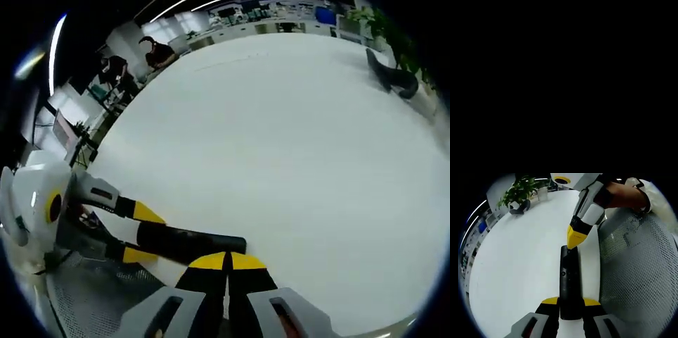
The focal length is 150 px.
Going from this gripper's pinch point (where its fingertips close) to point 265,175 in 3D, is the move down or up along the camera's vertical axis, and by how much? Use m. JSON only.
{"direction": "up", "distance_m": 0.062}

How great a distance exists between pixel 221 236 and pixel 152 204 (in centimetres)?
12.8

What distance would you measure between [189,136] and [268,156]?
14.3 centimetres

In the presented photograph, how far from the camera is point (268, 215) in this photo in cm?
14.4

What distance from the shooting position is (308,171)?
148mm

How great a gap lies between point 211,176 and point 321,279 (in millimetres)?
175

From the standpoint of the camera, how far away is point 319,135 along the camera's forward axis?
0.161 metres

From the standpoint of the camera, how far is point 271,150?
17.5 cm

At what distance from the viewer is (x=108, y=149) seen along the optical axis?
1.397 ft

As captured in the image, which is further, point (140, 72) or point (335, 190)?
point (140, 72)

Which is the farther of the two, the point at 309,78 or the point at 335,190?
the point at 309,78

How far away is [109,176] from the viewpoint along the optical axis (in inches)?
12.65

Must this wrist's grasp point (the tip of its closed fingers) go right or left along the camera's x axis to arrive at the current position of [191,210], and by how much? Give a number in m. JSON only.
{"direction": "left", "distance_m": 0.055}

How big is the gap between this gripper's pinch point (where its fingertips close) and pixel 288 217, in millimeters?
55

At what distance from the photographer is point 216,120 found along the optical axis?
0.782 ft

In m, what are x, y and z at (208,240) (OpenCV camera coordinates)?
(-0.017, 0.059, 0.139)

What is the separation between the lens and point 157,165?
0.242 meters

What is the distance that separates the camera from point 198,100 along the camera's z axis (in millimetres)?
297

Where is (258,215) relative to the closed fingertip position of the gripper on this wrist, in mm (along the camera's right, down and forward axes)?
(23, -21, 20)

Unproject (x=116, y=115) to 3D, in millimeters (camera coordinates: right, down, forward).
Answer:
(-1543, -932, 1532)

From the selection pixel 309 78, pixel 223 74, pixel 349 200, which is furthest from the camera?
pixel 223 74

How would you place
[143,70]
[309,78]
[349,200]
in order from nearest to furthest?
[349,200] → [309,78] → [143,70]

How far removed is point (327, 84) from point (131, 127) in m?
0.555

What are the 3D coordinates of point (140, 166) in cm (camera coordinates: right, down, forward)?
(-17.5, -3.1, 26.7)

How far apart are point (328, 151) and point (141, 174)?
1.005ft

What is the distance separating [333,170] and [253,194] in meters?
0.099

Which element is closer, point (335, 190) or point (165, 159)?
point (335, 190)
